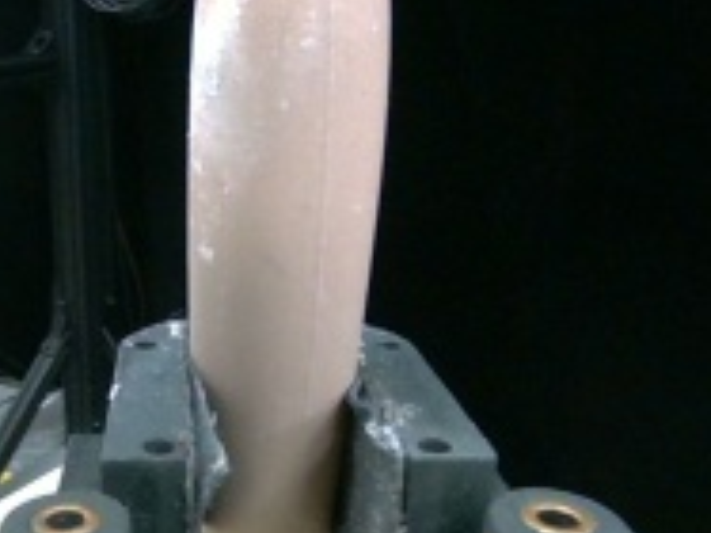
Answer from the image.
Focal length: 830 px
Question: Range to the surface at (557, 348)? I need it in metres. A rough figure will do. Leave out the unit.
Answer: 1.16

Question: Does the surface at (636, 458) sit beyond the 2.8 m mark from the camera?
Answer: No.

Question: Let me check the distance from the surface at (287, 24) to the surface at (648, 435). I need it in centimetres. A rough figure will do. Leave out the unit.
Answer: 115

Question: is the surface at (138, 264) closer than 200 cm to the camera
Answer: Yes.

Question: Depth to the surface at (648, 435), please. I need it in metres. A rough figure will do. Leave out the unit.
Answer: 1.13

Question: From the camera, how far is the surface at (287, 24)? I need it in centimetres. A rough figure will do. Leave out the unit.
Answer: 8

